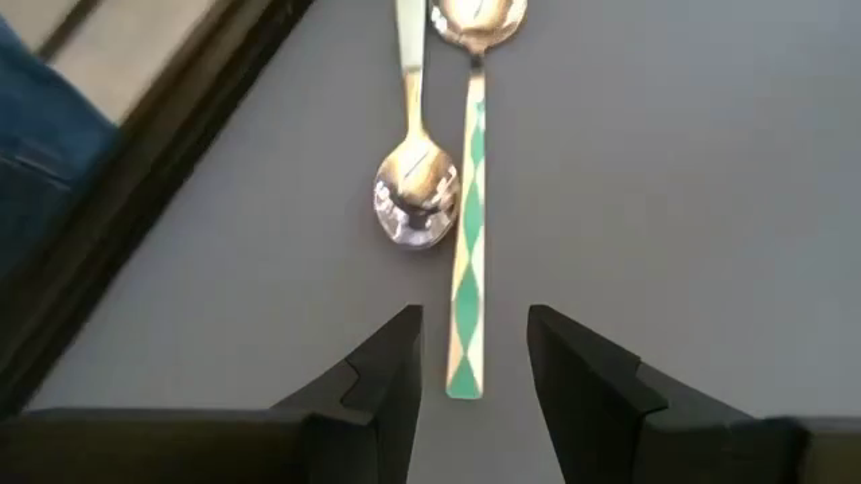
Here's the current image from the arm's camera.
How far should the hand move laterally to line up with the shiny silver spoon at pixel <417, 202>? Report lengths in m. 0.015 meters to the left
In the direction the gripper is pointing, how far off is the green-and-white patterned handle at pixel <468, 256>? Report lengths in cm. 3.1 centimeters
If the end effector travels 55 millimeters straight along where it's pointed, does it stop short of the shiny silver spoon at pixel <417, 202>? no
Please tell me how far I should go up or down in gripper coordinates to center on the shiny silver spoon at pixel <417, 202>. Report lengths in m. 0.022 meters up
